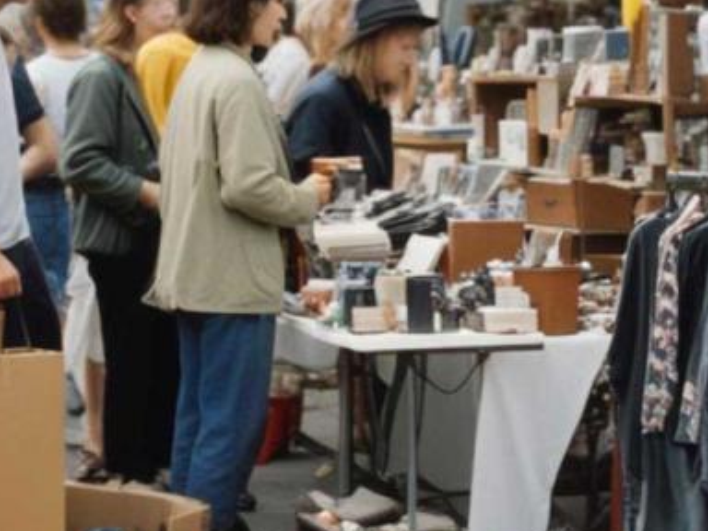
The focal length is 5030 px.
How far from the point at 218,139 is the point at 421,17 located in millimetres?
2993

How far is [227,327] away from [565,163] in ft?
29.1

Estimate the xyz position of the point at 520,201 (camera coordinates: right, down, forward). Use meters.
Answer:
(0.71, -0.27, 21.49)

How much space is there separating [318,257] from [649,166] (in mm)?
4990

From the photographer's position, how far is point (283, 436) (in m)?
19.9

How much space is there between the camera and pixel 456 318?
14.7 metres

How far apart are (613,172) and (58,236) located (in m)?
4.07

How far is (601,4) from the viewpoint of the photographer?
1333 inches

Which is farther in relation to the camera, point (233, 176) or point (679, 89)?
point (679, 89)

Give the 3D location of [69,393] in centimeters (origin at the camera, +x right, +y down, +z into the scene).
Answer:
(-125, 56, 2204)

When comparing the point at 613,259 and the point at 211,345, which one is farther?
the point at 613,259

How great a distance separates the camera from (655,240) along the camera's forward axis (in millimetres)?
13457

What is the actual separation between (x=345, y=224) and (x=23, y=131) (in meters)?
1.26

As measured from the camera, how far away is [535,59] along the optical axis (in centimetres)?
2695

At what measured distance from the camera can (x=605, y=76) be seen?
22.5 meters

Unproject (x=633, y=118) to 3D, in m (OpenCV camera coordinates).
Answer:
(1.24, -0.65, 22.38)

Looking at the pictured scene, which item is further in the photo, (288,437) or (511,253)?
(288,437)

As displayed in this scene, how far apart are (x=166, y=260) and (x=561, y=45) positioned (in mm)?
11938

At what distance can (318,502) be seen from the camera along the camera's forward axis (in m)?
15.6

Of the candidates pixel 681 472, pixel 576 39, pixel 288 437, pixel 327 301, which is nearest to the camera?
pixel 681 472

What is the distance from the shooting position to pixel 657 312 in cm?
1303

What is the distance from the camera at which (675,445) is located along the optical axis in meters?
13.2

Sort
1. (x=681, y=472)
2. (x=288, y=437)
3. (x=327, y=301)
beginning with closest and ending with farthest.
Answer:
(x=681, y=472) → (x=327, y=301) → (x=288, y=437)
